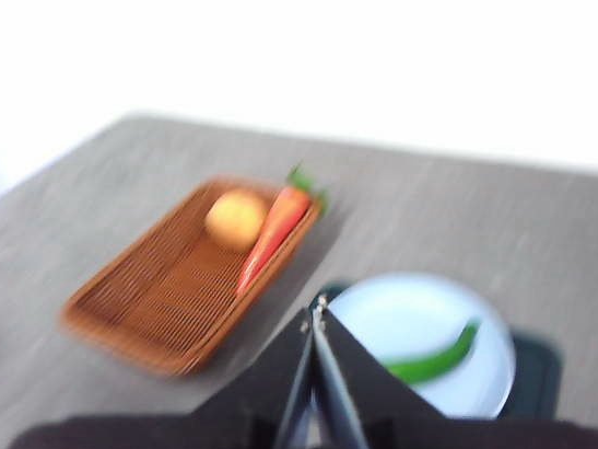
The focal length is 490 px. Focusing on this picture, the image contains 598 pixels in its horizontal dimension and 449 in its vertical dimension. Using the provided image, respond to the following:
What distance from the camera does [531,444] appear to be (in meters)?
0.054

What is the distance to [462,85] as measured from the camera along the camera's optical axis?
71.1 cm

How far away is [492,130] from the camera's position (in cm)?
73.0

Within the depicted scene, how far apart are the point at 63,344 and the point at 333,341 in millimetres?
573

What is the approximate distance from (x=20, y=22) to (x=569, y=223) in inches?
42.45

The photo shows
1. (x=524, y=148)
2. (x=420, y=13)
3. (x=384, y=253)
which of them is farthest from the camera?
(x=524, y=148)

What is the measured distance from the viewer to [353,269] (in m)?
0.615

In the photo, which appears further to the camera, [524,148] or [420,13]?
[524,148]

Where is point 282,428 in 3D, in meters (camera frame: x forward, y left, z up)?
(0.080, 0.003, -0.033)

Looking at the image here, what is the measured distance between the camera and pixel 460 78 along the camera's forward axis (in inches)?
27.78

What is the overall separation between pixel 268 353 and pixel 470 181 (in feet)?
2.207

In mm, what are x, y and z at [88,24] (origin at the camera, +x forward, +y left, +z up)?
(976, 409, 388)

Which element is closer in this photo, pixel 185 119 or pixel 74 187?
pixel 74 187

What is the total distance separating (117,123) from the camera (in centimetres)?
104.4

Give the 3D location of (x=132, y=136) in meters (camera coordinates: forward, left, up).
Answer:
(0.988, 0.328, 0.174)

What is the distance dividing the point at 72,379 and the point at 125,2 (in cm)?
67.9

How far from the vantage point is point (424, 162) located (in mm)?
771

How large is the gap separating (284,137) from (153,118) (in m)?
0.317

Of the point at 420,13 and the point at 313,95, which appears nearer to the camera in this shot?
the point at 420,13

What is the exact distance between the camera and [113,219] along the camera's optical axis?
0.775m

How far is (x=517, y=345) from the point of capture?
0.495 m

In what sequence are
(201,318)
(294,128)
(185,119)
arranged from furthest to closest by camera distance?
(185,119)
(294,128)
(201,318)

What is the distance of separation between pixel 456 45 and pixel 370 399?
2.261ft
